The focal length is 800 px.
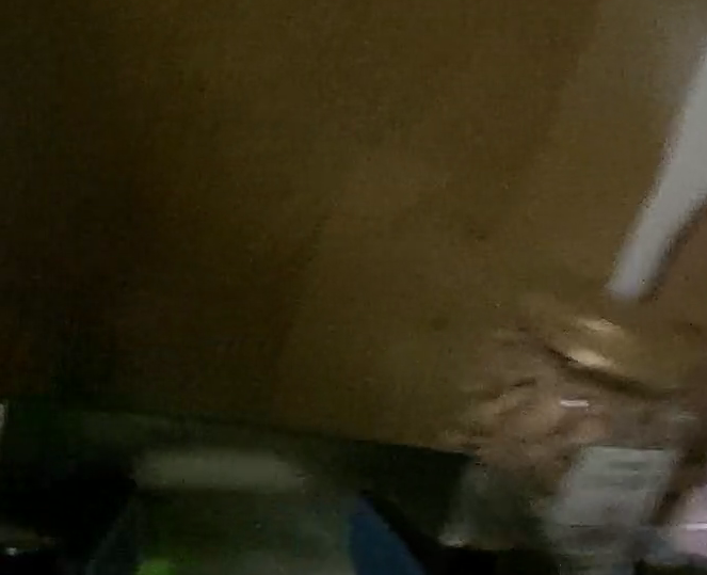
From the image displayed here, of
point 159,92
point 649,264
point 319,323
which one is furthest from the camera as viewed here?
point 649,264

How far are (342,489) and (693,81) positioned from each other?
0.276 m

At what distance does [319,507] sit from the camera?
307 millimetres

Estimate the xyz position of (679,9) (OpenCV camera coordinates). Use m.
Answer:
(0.167, -0.140, 0.359)

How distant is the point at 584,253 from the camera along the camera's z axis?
41.0cm

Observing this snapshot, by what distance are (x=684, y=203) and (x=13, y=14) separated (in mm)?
351

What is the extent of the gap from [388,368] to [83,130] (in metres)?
0.190

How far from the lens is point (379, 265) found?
368 millimetres

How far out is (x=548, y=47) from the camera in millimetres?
344

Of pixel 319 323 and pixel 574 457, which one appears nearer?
pixel 574 457

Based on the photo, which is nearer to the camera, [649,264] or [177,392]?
[177,392]

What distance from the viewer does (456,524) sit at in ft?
1.055

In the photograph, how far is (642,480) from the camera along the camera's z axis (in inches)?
13.87

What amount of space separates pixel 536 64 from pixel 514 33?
0.020 meters

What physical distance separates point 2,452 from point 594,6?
0.313m

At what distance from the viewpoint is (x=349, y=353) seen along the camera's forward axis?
386mm

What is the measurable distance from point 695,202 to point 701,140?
0.036m

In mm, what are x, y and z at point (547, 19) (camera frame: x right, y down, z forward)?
(89, -120, 337)

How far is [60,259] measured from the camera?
1.034ft

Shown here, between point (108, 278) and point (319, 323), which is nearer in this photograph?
point (108, 278)

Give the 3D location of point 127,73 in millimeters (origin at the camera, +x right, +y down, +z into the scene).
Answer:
(-86, -84, 291)

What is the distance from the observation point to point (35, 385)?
334mm

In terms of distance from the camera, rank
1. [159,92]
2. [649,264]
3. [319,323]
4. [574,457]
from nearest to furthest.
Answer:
[159,92], [574,457], [319,323], [649,264]
